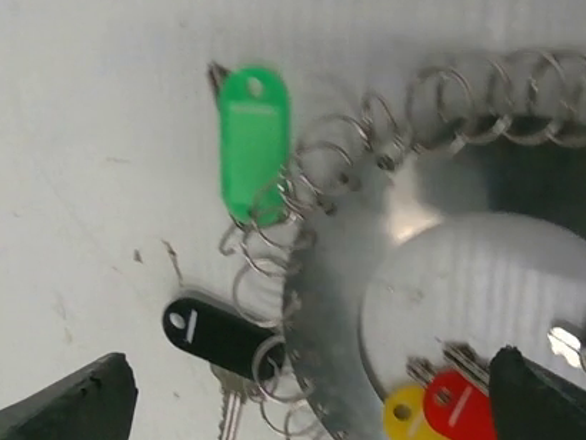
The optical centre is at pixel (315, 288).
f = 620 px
Determine the 3D coordinates of the green tag in the camera frame, defined as x right, y down, z forward, and express them in meters. (-0.018, -0.056, 0.178)
